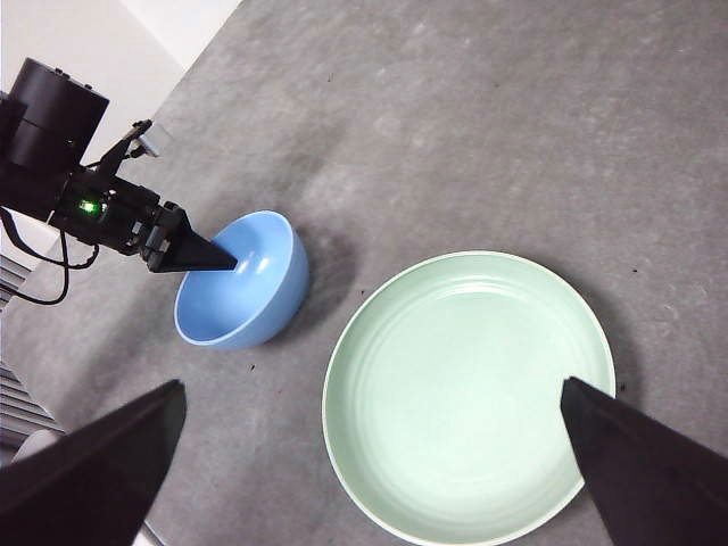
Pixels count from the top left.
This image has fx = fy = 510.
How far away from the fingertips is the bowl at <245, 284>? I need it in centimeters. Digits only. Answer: 39.6
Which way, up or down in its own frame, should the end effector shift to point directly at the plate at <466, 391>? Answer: down
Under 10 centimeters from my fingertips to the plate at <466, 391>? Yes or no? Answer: no
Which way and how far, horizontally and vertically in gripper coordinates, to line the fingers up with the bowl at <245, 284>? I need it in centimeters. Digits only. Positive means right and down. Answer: (-12.5, 12.1)
